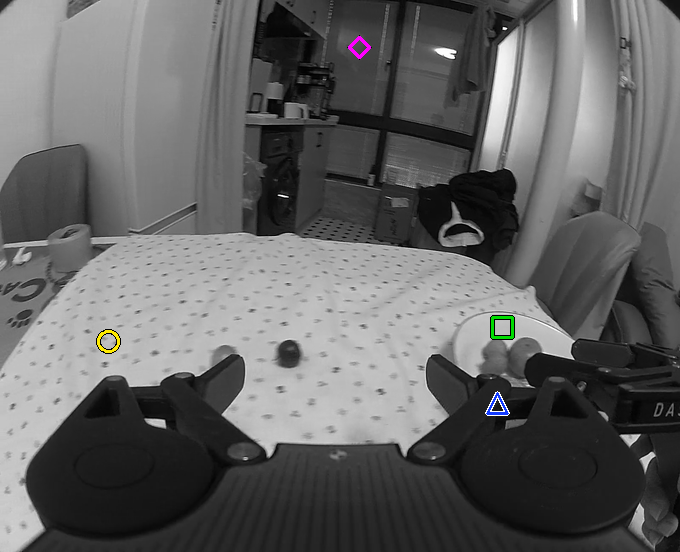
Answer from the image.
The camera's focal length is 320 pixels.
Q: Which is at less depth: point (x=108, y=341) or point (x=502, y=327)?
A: Point (x=108, y=341)
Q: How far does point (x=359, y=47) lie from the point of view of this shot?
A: 225.7 cm
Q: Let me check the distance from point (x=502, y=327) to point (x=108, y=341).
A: 43.5 cm
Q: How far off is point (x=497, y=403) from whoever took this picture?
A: 7.6 cm
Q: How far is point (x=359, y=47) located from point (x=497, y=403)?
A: 307.6 cm
